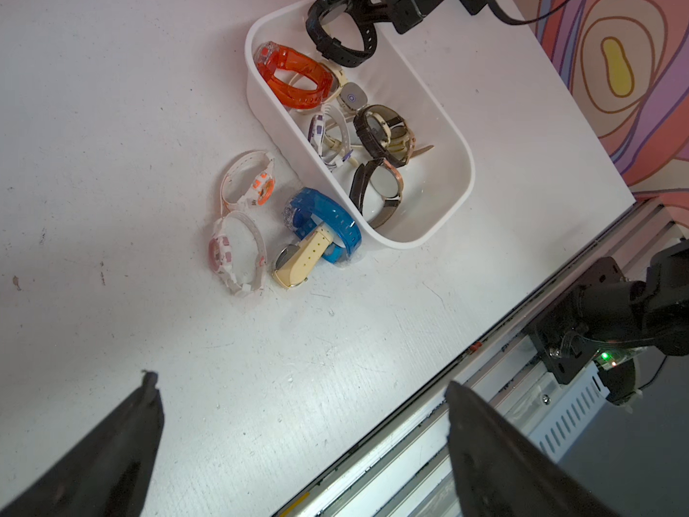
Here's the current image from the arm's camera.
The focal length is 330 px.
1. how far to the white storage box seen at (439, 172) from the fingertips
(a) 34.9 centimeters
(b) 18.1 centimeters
a
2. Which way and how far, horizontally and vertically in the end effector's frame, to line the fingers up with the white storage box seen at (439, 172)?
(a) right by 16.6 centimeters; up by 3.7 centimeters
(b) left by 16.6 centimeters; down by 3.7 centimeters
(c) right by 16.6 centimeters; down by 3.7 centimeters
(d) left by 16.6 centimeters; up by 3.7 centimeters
c
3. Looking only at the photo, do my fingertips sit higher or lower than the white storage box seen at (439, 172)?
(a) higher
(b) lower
b
